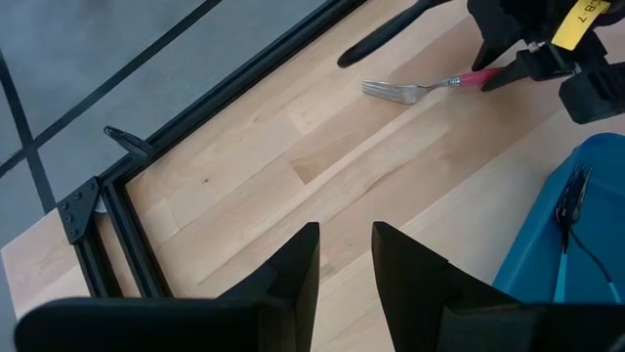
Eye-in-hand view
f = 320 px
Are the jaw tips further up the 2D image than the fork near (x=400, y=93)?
No.
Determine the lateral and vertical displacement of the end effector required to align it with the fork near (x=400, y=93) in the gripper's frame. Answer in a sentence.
Go 8.3 cm to the right and 2.6 cm up.
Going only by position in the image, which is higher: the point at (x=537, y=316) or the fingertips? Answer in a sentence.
The fingertips are higher in the image.
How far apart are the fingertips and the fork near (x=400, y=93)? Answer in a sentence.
The fingertips are 27.6 cm from the fork.
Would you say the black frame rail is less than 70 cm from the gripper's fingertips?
Yes.
